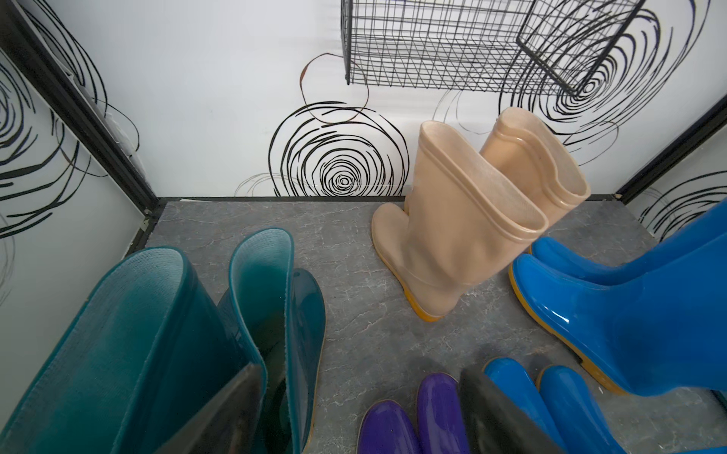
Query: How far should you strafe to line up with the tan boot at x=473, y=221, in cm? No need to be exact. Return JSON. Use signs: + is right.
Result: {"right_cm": 12}
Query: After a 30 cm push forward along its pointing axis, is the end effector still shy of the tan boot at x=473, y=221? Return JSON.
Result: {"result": false}
